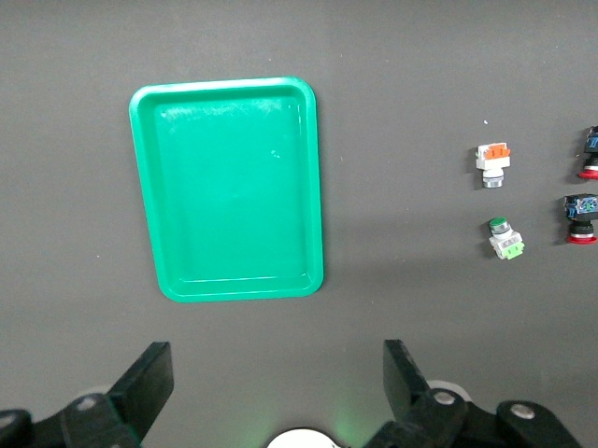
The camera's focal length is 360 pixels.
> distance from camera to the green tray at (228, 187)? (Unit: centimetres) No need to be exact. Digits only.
56
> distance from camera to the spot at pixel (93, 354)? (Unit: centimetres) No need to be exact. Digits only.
64
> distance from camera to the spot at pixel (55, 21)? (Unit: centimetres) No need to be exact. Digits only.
50
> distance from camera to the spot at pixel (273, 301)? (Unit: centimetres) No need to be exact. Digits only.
62
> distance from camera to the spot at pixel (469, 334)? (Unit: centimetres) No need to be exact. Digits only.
64
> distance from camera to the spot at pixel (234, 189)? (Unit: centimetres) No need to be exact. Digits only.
57
